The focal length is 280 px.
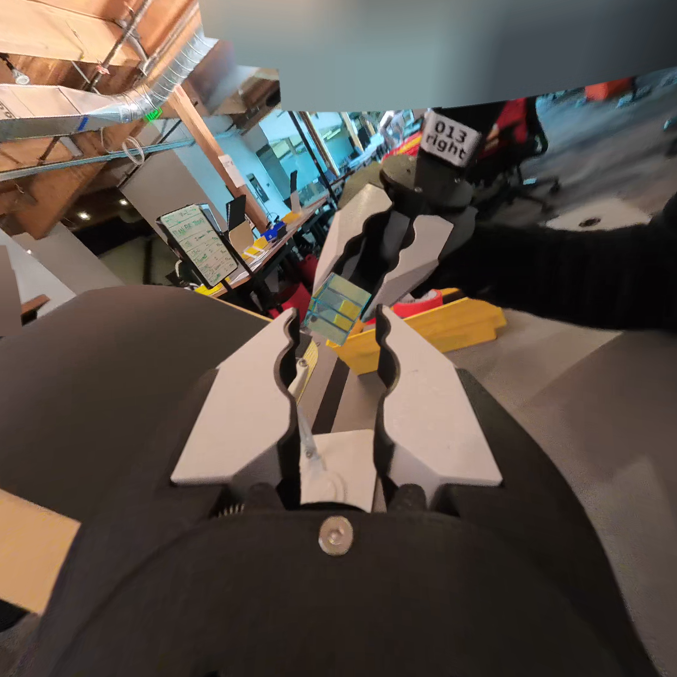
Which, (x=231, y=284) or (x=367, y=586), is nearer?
(x=367, y=586)

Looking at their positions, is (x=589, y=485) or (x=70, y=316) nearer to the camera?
(x=589, y=485)

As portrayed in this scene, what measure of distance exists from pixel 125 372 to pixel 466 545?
0.38m

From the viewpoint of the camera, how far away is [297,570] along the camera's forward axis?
0.148ft

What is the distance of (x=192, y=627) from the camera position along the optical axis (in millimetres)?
40

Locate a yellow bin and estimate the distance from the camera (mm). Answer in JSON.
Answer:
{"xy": [439, 329], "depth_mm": 467}

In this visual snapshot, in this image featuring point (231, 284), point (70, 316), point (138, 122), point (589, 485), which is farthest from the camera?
point (138, 122)

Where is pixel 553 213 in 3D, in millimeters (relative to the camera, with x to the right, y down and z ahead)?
(1518, -884, 2003)

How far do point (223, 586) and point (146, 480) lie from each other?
3.1 centimetres

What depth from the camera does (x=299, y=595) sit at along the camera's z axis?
0.04 metres

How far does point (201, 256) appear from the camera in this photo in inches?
48.25

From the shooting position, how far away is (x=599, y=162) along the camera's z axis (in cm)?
224.0

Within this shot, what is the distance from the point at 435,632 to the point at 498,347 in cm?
47.8

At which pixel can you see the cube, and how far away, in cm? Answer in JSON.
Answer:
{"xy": [337, 311], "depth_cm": 15.1}

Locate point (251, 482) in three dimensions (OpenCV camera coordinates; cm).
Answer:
(-2.0, 3.3, 6.5)

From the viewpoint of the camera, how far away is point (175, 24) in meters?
3.25

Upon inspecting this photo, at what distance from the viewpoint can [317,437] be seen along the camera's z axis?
50.2 centimetres

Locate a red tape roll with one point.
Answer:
(421, 304)

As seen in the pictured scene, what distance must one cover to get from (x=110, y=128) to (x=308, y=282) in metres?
3.73

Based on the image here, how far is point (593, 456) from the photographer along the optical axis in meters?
0.28
